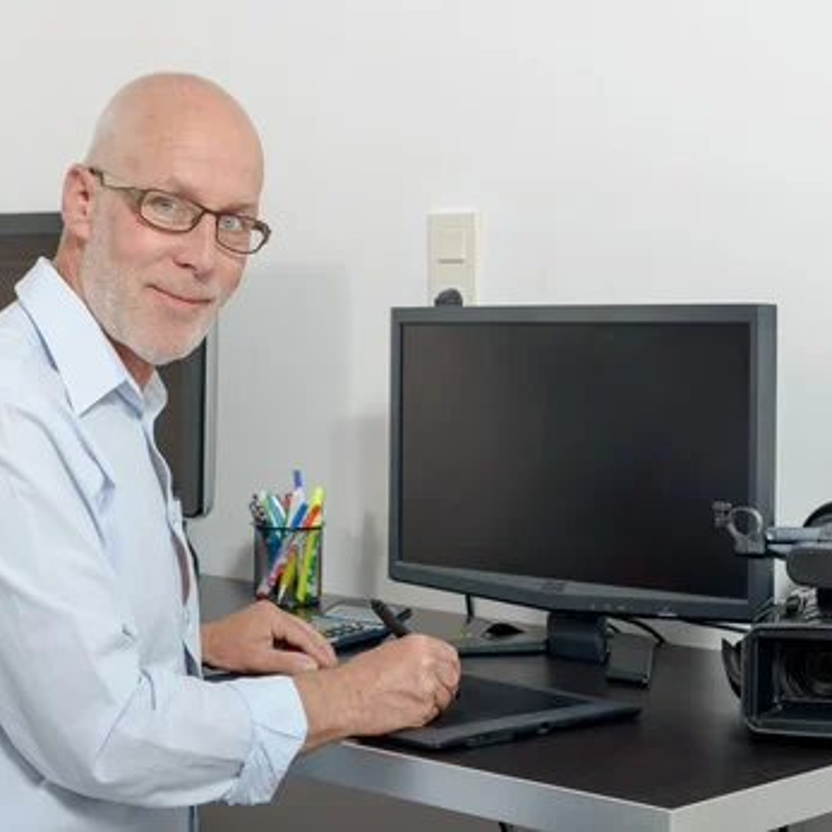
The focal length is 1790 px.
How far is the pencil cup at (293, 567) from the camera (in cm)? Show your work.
Endpoints: (290, 528), (290, 610)
Real size ≈ 11.6 cm
Apparent size = 610 - 528 = 82 px
Distance from the camera = focal length · real size / apparent size = 1790 · 11.6 / 82 = 253.2 cm
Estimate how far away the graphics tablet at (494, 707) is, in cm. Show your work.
Endpoints: (384, 741), (628, 704)
Real size ≈ 24.9 cm
Apparent size = √((628 - 384)² + (741 - 704)²) = 247 px
Distance from the camera = focal length · real size / apparent size = 1790 · 24.9 / 247 = 180.4 cm
